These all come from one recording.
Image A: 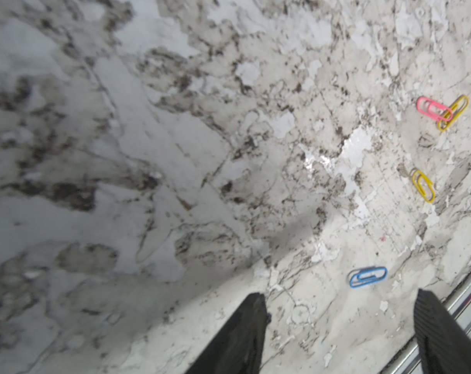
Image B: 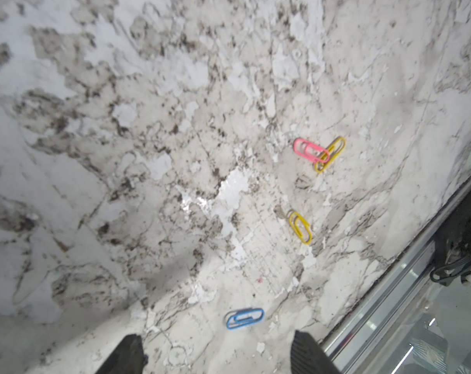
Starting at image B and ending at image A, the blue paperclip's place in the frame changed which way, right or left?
Right
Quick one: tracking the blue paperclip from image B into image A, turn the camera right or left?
Right
